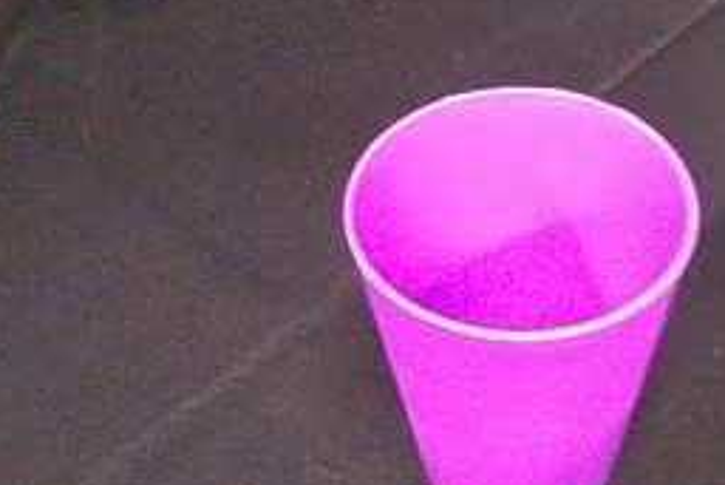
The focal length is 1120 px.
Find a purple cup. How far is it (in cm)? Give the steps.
Position in the image: (519, 219)
Edge pixels: (425, 473), (568, 90)
Size in the image = √((568 − 425)² + (473 − 90)²) = 409 px
Physical size ≈ 8.8 cm
Distance from the camera = focal length × physical size / size in the image = 1120 × 8.8 / 409 = 24.1 cm
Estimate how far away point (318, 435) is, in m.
0.264
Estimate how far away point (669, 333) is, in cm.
28.3
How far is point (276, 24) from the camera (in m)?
0.383
